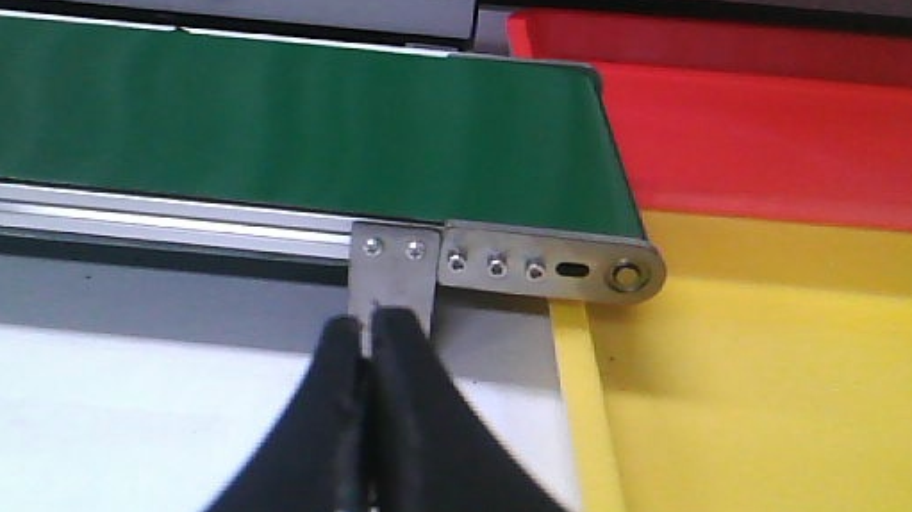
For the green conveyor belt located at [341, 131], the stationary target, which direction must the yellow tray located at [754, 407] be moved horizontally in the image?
left
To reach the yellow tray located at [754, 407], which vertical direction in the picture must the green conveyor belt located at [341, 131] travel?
down
